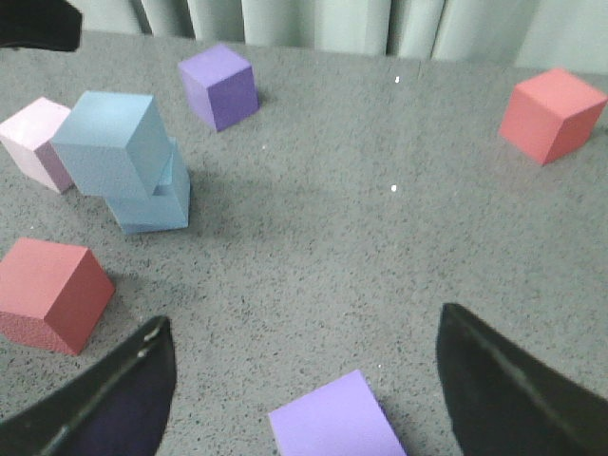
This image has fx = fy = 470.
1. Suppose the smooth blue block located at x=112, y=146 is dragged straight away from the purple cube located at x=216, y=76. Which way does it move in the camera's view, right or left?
Left
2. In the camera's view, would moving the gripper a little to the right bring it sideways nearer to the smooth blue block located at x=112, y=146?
No
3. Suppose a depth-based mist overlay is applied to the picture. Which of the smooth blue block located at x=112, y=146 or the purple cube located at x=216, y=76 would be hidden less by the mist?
The smooth blue block
